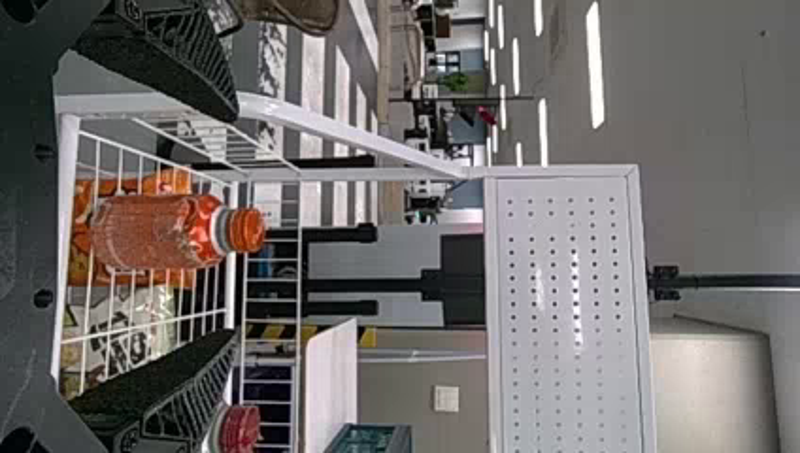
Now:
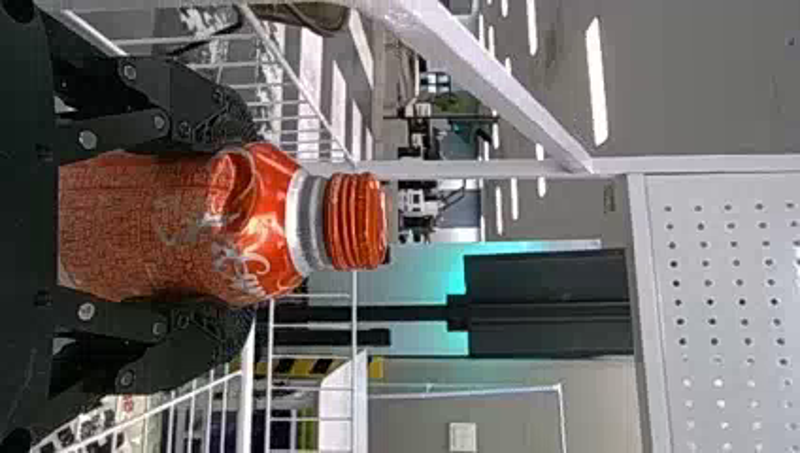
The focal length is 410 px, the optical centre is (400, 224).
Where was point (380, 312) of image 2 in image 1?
[368, 285]
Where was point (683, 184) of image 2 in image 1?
[522, 184]
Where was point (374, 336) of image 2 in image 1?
[364, 307]
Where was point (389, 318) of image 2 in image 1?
[376, 290]
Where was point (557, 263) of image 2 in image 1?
hidden
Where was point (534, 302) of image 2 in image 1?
hidden
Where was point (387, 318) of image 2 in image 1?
[374, 290]
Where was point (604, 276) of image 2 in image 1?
hidden
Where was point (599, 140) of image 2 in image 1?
[596, 123]
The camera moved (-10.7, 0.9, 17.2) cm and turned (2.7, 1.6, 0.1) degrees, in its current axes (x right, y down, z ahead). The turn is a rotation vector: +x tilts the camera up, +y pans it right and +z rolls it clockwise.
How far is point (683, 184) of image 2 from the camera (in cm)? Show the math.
In image 1: (522, 184)
Lens distortion: small
Without the rotation = (522, 184) rotated by (-2.7, -1.6, -0.1) degrees = (509, 203)
Disparity in x = 509 - 683 = -174 px
Pixels from centre = 509 - 400 = 109 px
Depth = (focal length * move right - pixels from centre * move ahead) / disparity = (410 * (-10.7) - 109 * 17.2) / (-174) = (-4387 - 1874.8) / (-174) = -6261.8 / (-174) = 36.0 cm
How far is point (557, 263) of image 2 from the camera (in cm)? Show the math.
In image 1: hidden, so can't triangulate
Depth ≈ 126.5 cm
